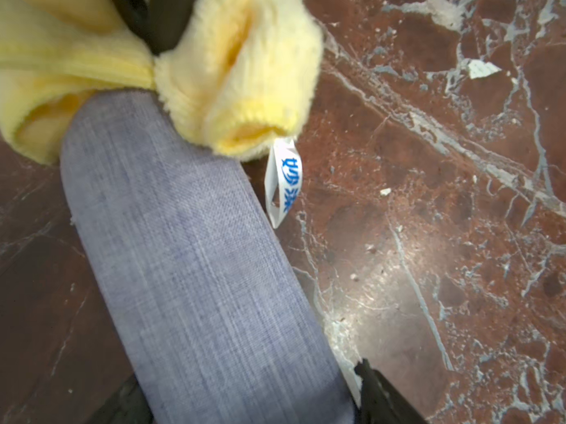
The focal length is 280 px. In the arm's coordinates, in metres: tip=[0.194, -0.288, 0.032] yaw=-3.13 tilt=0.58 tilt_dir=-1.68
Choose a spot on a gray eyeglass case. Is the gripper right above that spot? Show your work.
Gray eyeglass case: at (198, 274)
Going straight down, the gripper lands at: (255, 385)
Gap right in the picture ≈ -0.018 m
Gap up in the picture ≈ 0.036 m
Picture right, in the arm's axes = (cos(yaw), sin(yaw)) = (cos(-3.13), sin(-3.13)) = (-1.000, -0.012)
Picture up, in the arm's axes = (-sin(yaw), cos(yaw)) = (0.012, -1.000)
Move = gap right * picture right + gap up * picture up = -0.018 * (-1.000, -0.012) + 0.036 * (0.012, -1.000) = (0.018, -0.036) m
New position = tip + move = (0.194, -0.288) + (0.018, -0.036) = (0.212, -0.324) m
Length of the move = sqrt(0.018^2 + (-0.036)^2) = 0.040 m
Lined up (within 0.02 m)? 0.040 >= 0.02, so no
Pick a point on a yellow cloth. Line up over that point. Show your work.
Yellow cloth: at (237, 70)
Going straight down, the gripper lands at: (255, 385)
Gap right in the picture ≈ -0.007 m
Gap up in the picture ≈ 0.081 m
Picture right, in the arm's axes = (cos(yaw), sin(yaw)) = (cos(-3.13), sin(-3.13)) = (-1.000, -0.012)
Picture up, in the arm's axes = (-sin(yaw), cos(yaw)) = (0.012, -1.000)
Move = gap right * picture right + gap up * picture up = -0.007 * (-1.000, -0.012) + 0.081 * (0.012, -1.000) = (0.008, -0.081) m
New position = tip + move = (0.194, -0.288) + (0.008, -0.081) = (0.202, -0.369) m
Length of the move = sqrt(0.008^2 + (-0.081)^2) = 0.081 m
Lined up already (within 0.02 m)? 0.081 >= 0.02, so no
